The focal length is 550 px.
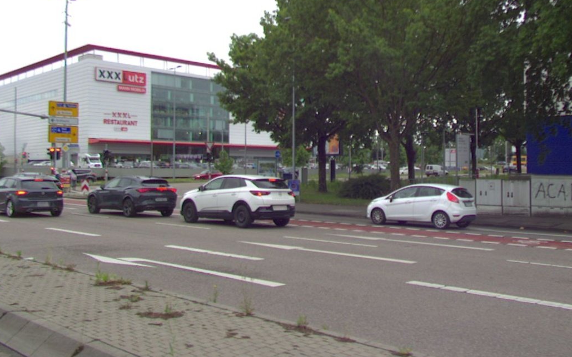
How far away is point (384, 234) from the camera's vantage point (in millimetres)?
15906

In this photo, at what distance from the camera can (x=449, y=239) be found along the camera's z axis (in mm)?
14583

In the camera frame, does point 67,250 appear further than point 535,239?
No

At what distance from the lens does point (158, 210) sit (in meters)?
21.0

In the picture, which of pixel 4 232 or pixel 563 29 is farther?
pixel 563 29

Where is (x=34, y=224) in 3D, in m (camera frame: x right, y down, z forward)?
(-7.90, 1.39, 18.38)

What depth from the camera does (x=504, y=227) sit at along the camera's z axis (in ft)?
62.1

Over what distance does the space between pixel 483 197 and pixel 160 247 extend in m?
10.0

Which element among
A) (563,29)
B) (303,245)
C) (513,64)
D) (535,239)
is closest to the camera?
(303,245)

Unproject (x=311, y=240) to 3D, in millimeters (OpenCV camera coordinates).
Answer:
(664, 1491, 13867)

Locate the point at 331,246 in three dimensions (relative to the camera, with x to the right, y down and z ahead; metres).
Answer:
(1.03, 1.47, 12.42)

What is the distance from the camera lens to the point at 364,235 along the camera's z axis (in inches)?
615

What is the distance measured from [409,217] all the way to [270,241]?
6.59 meters

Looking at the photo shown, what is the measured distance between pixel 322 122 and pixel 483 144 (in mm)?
26352

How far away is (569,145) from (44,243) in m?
31.6

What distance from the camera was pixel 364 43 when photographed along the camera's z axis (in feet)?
71.9

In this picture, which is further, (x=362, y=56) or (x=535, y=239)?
(x=362, y=56)

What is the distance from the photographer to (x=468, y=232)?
54.7 feet

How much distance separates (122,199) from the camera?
70.1 ft

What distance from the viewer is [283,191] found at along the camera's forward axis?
1706cm

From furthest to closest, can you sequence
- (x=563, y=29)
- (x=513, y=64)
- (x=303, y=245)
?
(x=513, y=64) > (x=563, y=29) > (x=303, y=245)

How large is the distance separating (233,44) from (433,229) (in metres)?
19.8

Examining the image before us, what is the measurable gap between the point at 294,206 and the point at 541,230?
8.36m
